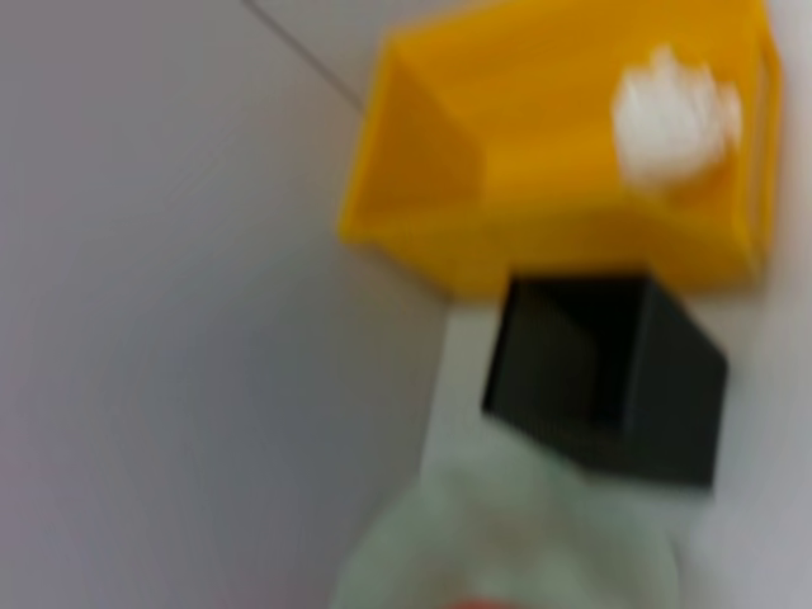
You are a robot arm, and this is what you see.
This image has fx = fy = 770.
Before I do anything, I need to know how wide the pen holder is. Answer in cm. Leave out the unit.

12.4

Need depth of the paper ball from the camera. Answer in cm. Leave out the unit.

43.0

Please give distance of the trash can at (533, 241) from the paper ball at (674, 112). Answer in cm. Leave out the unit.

11.0

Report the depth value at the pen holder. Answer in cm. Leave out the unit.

44.5

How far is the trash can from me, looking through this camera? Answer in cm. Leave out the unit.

41.1

